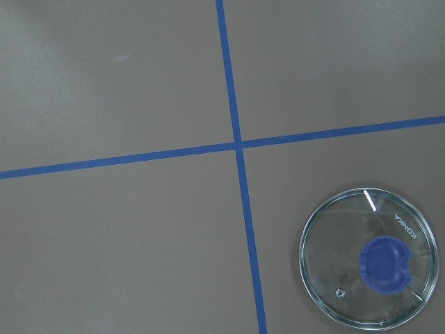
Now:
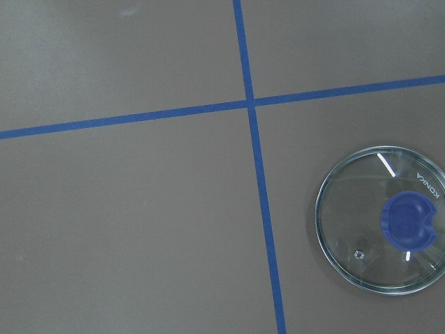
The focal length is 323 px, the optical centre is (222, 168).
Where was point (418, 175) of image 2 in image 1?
[397, 217]
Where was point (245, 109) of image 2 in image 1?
[233, 151]
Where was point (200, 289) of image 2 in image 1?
[190, 324]
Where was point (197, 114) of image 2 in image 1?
[187, 156]
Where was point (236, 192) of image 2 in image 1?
[224, 231]
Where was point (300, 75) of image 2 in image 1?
[285, 119]
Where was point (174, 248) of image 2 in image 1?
[165, 285]
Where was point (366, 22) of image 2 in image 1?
[348, 68]
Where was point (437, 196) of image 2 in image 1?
[414, 237]
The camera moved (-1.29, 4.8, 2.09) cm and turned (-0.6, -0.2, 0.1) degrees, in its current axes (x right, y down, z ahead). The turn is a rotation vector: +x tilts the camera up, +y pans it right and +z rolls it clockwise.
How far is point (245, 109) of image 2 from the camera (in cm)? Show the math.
Match in image 1: (233, 151)
Lens distortion: small
Without the rotation = (233, 151) rotated by (0.6, 0.2, -0.1) degrees = (234, 148)
Disparity in y = 148 − 109 = 39 px
Pixels from centre = 148 − 168 = -20 px
Depth = (focal length × move down − pixels from centre × move ahead) / disparity = (323 × 4.8 − (-20) × 2.09) / 39 = (1550.4 − (-41.8)) / 39 = 1592.2 / 39 = 40.8 cm
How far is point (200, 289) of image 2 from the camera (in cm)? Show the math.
Match in image 1: (190, 324)
Lens distortion: small
Without the rotation = (190, 324) rotated by (0.6, 0.2, -0.1) degrees = (192, 320)
Disparity in y = 320 − 289 = 31 px
Pixels from centre = 320 − 168 = 152 px
Depth = (focal length × move down − pixels from centre × move ahead) / disparity = (323 × 4.8 − 152 × 2.09) / 31 = (1550.4 − 317.68) / 31 = 1232.72 / 31 = 39.8 cm
